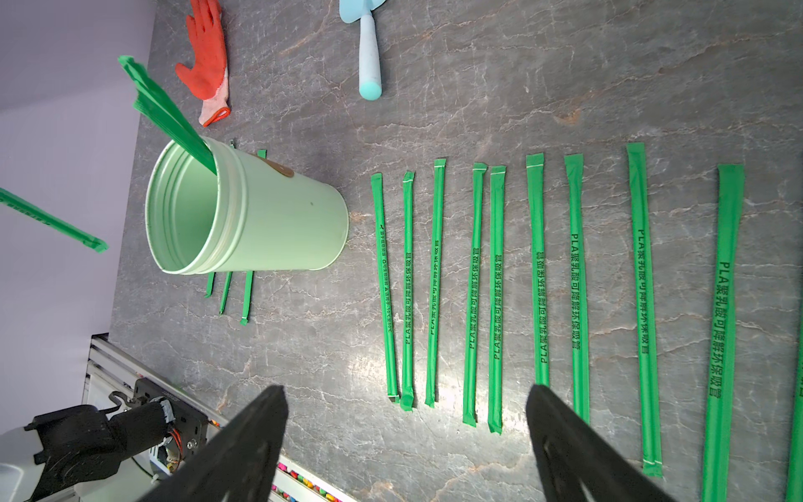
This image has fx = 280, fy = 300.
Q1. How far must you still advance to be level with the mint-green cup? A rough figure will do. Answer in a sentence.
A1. Only counting the approach direction, the mint-green cup is forward of the fingertip plane by 6 in.

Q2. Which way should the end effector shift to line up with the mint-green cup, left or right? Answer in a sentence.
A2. From the hand's current position, the mint-green cup is to the left.

